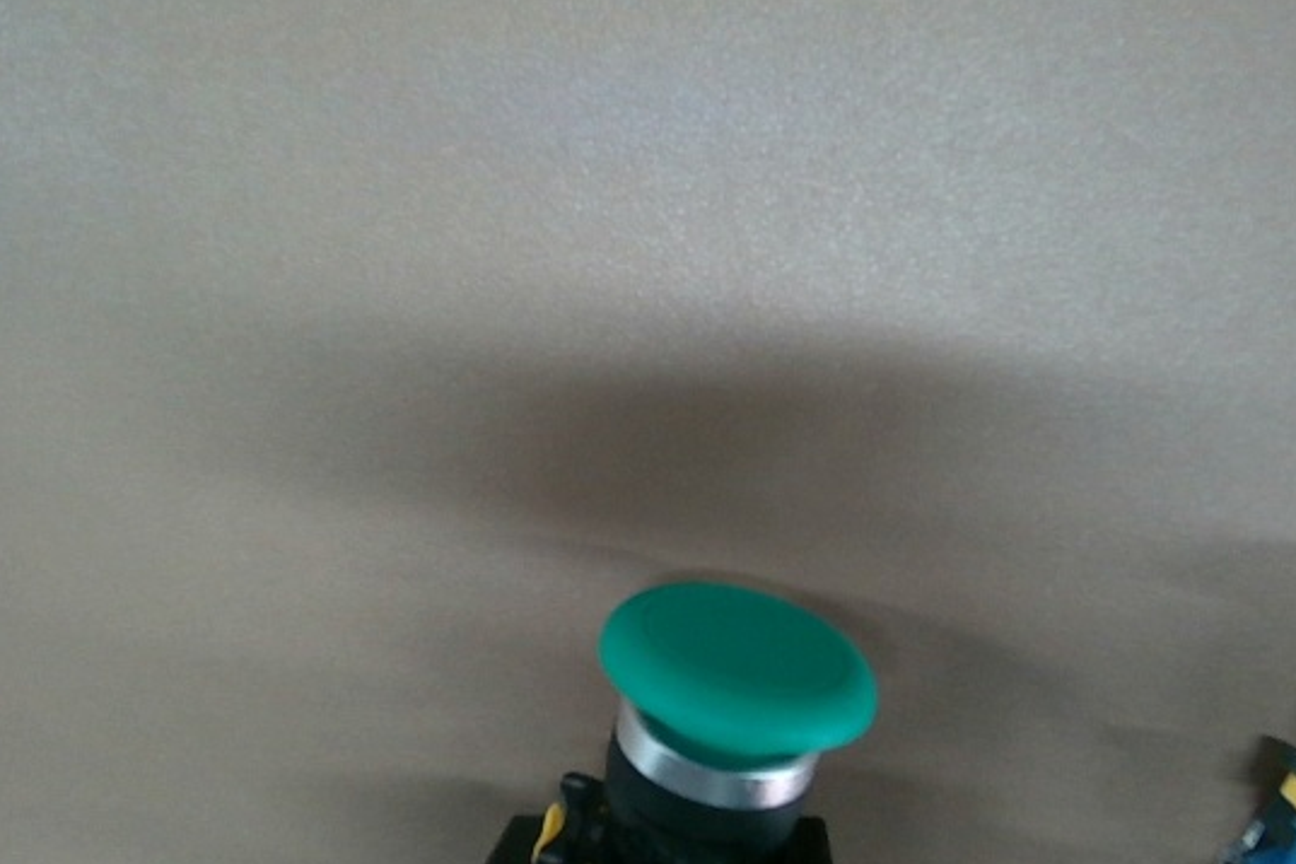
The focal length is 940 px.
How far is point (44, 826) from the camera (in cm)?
18.0
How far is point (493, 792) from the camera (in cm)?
17.2
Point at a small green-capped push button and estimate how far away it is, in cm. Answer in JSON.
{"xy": [744, 681], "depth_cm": 12.2}
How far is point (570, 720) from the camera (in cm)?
16.7
